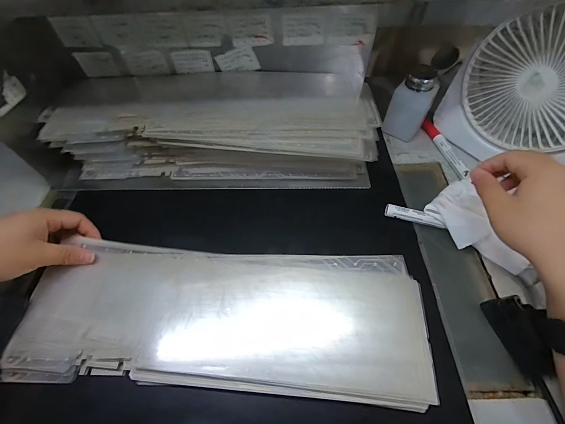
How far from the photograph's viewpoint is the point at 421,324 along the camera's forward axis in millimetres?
275

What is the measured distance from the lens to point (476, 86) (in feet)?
1.249

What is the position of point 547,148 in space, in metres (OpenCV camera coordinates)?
(0.330, -0.079, 0.341)

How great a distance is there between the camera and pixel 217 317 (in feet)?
0.926

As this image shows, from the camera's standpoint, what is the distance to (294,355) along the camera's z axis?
0.261 meters

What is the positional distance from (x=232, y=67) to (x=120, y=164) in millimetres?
226

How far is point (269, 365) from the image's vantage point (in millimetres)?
257

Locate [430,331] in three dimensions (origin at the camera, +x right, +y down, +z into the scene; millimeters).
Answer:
(149, 120, 275)

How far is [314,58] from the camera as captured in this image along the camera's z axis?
16.24 inches

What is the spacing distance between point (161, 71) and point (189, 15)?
98mm

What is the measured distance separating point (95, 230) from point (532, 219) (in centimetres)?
47.4

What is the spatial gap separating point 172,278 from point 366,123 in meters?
0.302

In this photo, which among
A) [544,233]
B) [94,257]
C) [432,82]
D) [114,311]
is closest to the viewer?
[544,233]

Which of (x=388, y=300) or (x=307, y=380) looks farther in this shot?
(x=388, y=300)

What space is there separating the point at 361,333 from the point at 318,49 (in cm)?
38.3

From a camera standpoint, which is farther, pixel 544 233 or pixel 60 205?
pixel 60 205

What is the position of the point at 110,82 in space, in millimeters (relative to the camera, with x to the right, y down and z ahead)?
(-285, -215, 453)

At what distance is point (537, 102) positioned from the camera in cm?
33.0

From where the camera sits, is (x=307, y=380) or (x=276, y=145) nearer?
(x=307, y=380)

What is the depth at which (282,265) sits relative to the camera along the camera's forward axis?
0.313m

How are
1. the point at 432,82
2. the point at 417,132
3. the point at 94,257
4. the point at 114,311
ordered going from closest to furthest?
the point at 114,311, the point at 94,257, the point at 432,82, the point at 417,132

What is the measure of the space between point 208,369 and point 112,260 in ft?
0.573

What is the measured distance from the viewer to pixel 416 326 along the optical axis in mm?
274
